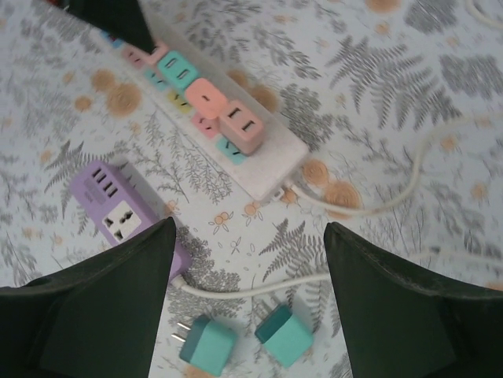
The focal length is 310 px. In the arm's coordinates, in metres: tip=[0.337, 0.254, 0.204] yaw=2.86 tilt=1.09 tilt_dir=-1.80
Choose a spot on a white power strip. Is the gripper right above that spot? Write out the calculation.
White power strip: pixel (261, 172)
Going straight down, the gripper lands at: (271, 243)
Gap right in the image ≈ -0.008 m
Gap up in the image ≈ 0.071 m
Image right, in the arm's axes = (cos(yaw), sin(yaw)) = (cos(2.86), sin(2.86)) = (-0.961, 0.278)
Image up, in the arm's axes = (-sin(yaw), cos(yaw)) = (-0.278, -0.961)
Move = gap right · image right + gap up · image up = -0.008 · (-0.961, 0.278) + 0.071 · (-0.278, -0.961) = (-0.012, -0.070) m
New position = tip + move = (0.337, 0.254) + (-0.012, -0.070) = (0.325, 0.184) m
Distance to move = √((-0.012)² + (-0.070)²) = 0.071 m
Lined up (within 0.02 m)? 0.071 ≥ 0.02, so no
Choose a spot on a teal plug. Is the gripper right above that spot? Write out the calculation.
Teal plug: pixel (208, 344)
Going straight down, the gripper lands at: (271, 243)
Gap right in the image ≈ -0.061 m
Gap up in the image ≈ -0.098 m
Image right, in the arm's axes = (cos(yaw), sin(yaw)) = (cos(2.86), sin(2.86)) = (-0.961, 0.278)
Image up, in the arm's axes = (-sin(yaw), cos(yaw)) = (-0.278, -0.961)
Move = gap right · image right + gap up · image up = -0.061 · (-0.961, 0.278) + (-0.098) · (-0.278, -0.961) = (0.086, 0.077) m
New position = tip + move = (0.337, 0.254) + (0.086, 0.077) = (0.423, 0.331) m
Distance to move = √(0.086² + 0.077²) = 0.115 m
Lined up (within 0.02 m)? 0.115 ≥ 0.02, so no
